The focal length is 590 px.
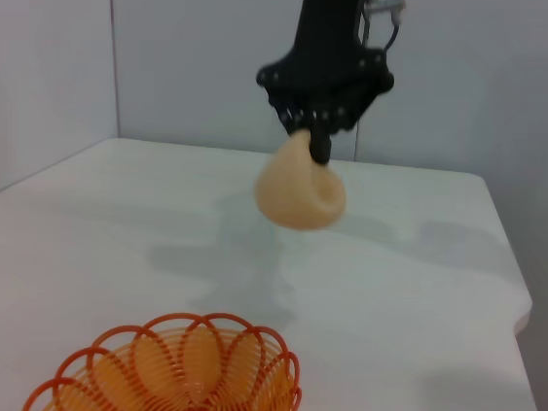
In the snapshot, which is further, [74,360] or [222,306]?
[222,306]

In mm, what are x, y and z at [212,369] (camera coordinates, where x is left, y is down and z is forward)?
(38, 103, 369)

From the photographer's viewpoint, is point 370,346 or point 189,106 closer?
point 370,346

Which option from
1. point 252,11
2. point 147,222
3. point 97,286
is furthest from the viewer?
point 252,11

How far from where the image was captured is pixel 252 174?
800mm

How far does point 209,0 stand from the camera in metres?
0.830

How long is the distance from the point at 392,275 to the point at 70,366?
31.2cm

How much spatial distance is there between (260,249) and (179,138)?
0.379m

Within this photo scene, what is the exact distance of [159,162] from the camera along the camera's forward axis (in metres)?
0.822

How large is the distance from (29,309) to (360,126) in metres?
0.532

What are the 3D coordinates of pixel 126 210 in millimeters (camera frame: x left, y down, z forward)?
(164, 5, 656)

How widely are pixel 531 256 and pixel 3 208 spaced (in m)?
0.690

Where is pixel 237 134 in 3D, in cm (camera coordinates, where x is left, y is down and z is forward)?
(5.4, -10.7, 89.2)

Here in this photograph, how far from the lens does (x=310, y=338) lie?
0.448m

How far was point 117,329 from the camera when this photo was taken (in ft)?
1.158

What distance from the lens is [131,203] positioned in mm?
675

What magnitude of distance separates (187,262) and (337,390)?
8.26 inches

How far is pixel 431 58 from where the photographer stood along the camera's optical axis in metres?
0.794

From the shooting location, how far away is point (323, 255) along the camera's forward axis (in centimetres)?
58.2

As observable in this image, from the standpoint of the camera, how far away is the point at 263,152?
0.894 meters

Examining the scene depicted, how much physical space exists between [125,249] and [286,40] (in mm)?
408

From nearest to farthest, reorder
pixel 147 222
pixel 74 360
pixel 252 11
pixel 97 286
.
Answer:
pixel 74 360, pixel 97 286, pixel 147 222, pixel 252 11

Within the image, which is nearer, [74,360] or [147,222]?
[74,360]
